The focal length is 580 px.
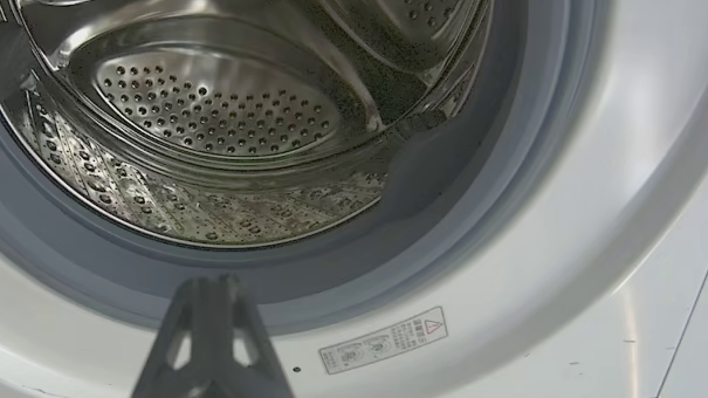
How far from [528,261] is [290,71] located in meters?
0.442

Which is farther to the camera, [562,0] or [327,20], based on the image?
[327,20]

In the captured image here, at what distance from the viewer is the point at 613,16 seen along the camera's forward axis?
29.0cm

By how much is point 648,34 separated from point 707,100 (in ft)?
0.145

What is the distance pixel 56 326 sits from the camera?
34.6cm

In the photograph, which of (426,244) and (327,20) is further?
(327,20)

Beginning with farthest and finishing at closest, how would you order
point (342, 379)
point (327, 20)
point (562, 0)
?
point (327, 20) > point (342, 379) > point (562, 0)

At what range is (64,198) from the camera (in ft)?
1.204

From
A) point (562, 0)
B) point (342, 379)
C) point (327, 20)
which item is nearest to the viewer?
point (562, 0)

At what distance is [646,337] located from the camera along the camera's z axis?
1.197 feet

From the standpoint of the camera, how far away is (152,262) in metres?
0.374

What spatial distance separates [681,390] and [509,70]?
240 mm

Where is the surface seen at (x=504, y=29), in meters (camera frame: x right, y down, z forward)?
(0.068, -0.078, 0.299)

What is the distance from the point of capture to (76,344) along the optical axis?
354 millimetres

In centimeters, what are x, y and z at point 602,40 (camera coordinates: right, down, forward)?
(10.8, -7.0, 29.4)

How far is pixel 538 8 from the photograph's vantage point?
28.2 centimetres

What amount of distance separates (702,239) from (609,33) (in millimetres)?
122

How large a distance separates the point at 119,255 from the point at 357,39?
0.421 m

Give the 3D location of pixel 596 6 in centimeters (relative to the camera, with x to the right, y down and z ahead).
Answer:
(10.3, -8.3, 28.6)

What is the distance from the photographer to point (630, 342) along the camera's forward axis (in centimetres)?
36.5

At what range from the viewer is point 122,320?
1.143ft

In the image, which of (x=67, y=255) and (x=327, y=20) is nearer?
(x=67, y=255)

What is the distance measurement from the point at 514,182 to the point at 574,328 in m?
0.098
